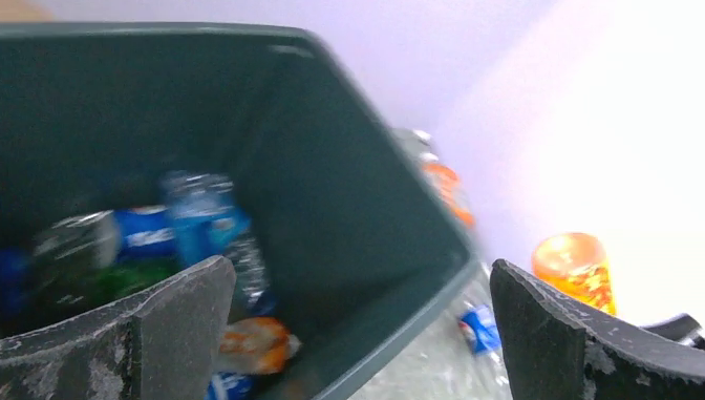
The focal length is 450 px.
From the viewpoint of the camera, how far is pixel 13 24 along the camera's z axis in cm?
26.2

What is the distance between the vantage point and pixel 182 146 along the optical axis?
44.6cm

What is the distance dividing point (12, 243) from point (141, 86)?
0.19 m

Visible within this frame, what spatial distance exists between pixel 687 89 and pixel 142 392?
0.85 meters

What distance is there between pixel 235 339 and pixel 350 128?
0.806 ft

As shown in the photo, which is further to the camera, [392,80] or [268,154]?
[392,80]

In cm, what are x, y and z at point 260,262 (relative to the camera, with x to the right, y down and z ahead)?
(-10.5, 7.3, 52.6)

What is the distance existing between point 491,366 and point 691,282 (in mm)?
352

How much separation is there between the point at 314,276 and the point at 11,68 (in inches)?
12.47

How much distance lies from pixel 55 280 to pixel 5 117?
0.585 feet

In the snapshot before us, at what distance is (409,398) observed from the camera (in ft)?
2.17

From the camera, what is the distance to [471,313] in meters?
0.79

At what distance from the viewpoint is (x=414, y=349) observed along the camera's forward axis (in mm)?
718

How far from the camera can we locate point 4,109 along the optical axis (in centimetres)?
29.1

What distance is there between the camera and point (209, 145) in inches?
18.58

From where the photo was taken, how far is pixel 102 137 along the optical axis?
0.37 meters

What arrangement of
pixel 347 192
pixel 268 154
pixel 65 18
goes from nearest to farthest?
pixel 347 192 → pixel 268 154 → pixel 65 18

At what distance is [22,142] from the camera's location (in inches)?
12.64

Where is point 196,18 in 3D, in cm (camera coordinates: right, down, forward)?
(-21.5, -25.2, 64.7)

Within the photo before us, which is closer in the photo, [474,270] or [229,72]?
[474,270]

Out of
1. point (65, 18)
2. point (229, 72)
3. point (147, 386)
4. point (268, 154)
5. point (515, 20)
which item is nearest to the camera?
point (147, 386)

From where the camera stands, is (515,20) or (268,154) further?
(515,20)

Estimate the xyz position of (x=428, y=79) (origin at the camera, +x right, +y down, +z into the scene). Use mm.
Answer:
(159, -249, 938)
